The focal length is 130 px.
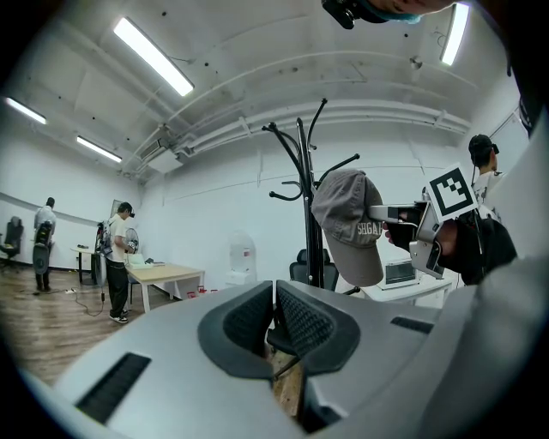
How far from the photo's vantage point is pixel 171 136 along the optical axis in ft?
7.310

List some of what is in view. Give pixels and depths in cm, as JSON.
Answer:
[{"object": "stand", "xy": [302, 193], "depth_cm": 43.6}, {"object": "cap", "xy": [351, 225], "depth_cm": 22.3}]

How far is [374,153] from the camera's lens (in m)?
1.687

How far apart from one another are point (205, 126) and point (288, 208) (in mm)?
2415

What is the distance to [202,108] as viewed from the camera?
6.852 ft

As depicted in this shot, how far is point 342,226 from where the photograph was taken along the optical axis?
22.9 centimetres

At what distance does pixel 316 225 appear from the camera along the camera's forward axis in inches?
15.55

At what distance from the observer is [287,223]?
184.1 centimetres

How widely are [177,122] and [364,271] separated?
3715mm

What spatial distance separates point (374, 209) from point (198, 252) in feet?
8.663

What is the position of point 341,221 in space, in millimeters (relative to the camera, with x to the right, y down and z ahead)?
(129, 9, 231)

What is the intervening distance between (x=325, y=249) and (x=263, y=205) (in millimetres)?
1122

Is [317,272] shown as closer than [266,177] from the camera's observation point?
Yes

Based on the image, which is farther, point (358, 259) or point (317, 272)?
point (317, 272)

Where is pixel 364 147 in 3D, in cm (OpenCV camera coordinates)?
(149.6, -115.0, 175.9)

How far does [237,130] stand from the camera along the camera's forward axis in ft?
6.303

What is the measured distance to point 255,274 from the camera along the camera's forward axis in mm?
1777

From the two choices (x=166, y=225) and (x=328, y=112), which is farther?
(x=166, y=225)
